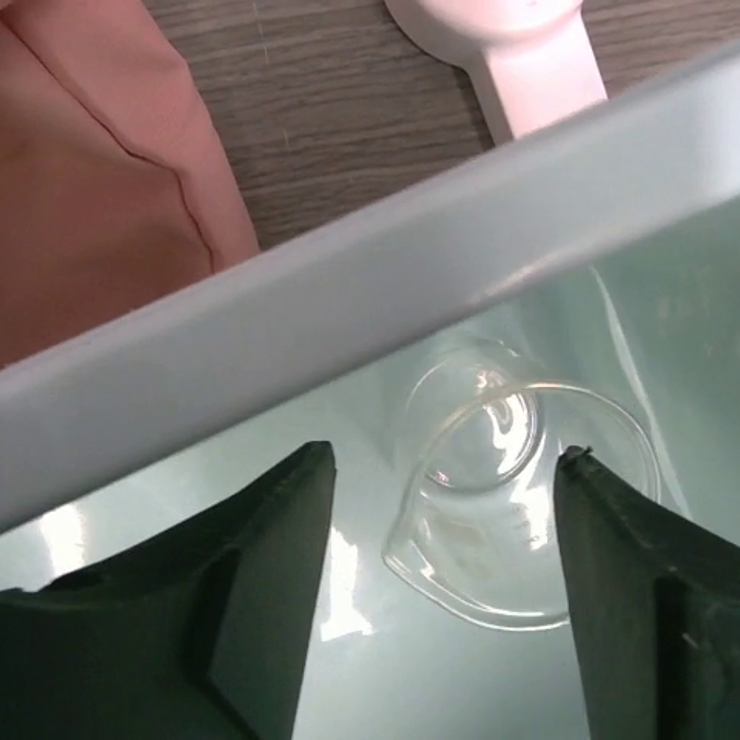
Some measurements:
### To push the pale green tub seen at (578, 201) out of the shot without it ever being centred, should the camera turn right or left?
Left.

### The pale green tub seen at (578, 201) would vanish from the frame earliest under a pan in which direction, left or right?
Left.

